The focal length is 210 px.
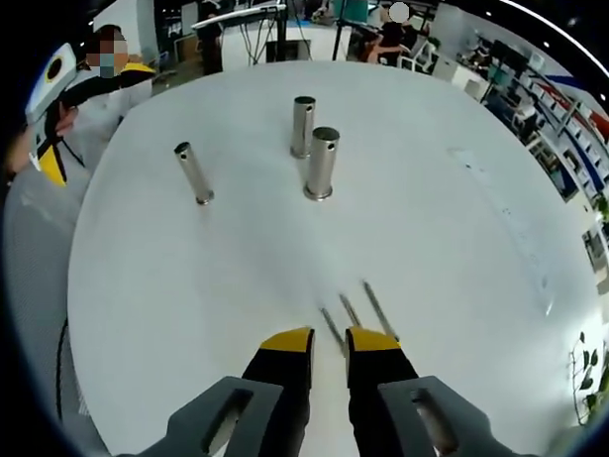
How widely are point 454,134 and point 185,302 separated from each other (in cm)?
45.7

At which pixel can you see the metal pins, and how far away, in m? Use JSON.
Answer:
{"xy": [322, 164], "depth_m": 0.150}

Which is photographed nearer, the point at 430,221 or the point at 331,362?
the point at 331,362

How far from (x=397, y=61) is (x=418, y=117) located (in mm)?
2007

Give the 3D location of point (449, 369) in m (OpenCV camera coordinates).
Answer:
(0.115, 0.114, 0.110)

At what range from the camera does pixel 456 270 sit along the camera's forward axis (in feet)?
0.506

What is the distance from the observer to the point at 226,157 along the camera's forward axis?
21.2cm

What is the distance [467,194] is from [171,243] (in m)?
0.333

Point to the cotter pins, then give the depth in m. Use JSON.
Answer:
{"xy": [350, 310], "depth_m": 0.138}

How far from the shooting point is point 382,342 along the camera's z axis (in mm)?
78

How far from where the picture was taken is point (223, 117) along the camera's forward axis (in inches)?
10.18

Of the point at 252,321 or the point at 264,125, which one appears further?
the point at 264,125

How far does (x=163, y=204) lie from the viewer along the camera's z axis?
0.178m

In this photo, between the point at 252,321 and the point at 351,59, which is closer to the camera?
the point at 252,321

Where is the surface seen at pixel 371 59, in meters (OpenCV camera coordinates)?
(0.594, -1.602, 1.422)

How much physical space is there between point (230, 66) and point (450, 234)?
204.9cm

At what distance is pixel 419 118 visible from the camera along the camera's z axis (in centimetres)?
29.3

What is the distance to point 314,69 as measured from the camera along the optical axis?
1.258 feet

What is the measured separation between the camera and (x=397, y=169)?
21.4cm
